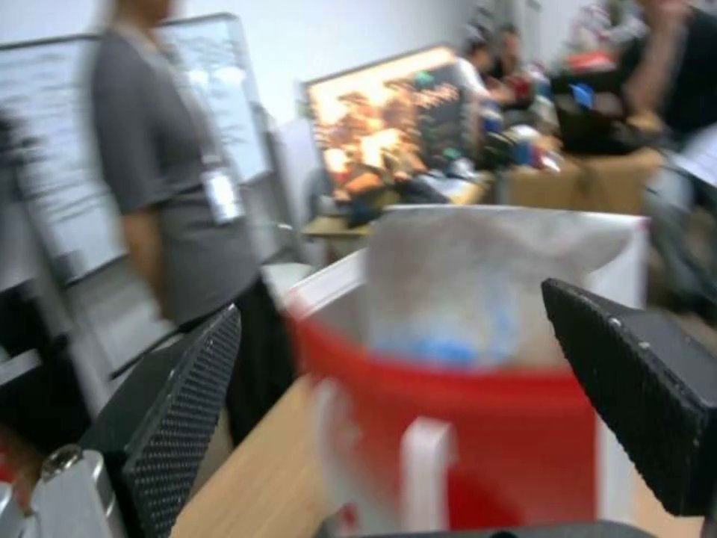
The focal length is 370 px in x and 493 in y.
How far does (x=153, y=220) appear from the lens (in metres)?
0.929

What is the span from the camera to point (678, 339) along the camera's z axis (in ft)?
0.263

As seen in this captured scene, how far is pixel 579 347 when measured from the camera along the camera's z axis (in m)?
0.101

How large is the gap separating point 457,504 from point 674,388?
17.0 cm

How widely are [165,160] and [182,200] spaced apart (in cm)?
8.5

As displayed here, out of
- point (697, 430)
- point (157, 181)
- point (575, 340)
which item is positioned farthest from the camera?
point (157, 181)

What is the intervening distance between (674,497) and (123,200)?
1035 millimetres

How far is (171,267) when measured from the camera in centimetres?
97.0

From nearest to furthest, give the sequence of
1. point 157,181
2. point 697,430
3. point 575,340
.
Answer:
1. point 697,430
2. point 575,340
3. point 157,181

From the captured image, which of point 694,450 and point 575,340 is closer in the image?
point 694,450

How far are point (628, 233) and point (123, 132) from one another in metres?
0.973

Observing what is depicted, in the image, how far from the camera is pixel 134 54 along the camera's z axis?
2.813ft

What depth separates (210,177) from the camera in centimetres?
101.1

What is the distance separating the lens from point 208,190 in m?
1.004

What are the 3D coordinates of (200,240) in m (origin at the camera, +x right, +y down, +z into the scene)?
(-0.430, -0.068, 0.993)

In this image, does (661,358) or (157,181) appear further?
(157,181)

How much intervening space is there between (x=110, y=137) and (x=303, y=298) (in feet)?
2.557

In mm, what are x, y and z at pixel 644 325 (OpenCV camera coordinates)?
(68, 9, 85)

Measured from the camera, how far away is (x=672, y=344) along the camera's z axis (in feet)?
0.258

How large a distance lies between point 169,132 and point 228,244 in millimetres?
270

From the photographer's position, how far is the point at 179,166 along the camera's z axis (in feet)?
3.082

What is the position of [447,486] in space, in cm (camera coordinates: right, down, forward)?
(5.4, 9.5, 21.6)
